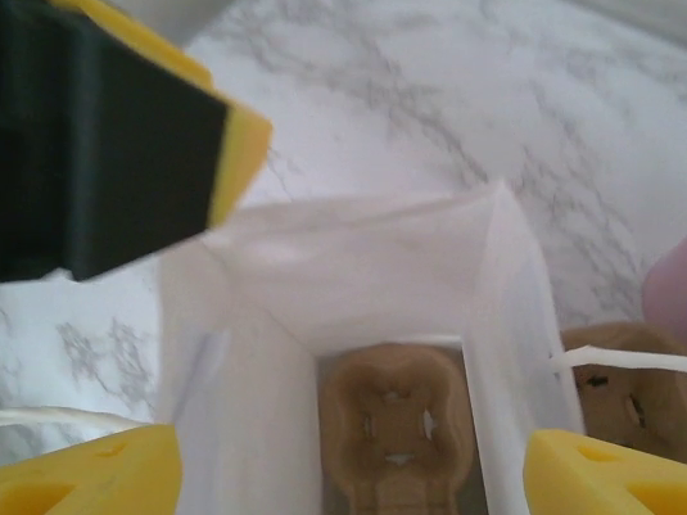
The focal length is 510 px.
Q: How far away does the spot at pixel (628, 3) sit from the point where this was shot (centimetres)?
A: 51.7 cm from the camera.
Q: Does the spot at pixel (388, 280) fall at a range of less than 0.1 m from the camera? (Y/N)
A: N.
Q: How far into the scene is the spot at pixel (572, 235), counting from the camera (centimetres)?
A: Around 43.1 cm.
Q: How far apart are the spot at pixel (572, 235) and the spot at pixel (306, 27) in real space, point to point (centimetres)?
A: Straight line: 37.6 cm.
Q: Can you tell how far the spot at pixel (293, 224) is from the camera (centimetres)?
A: It's roughly 18.8 cm from the lens.
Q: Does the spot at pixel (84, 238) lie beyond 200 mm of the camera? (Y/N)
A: N.
